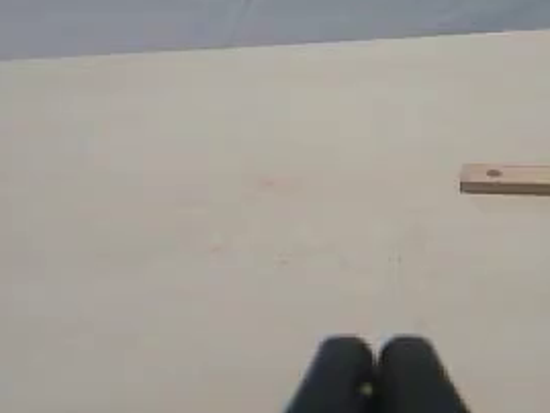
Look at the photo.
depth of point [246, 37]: 33.2 inches
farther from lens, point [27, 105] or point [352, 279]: point [27, 105]
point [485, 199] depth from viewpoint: 20.2 inches
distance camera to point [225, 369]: 16.6 inches
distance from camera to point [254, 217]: 20.4 inches
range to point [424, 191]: 20.7 inches
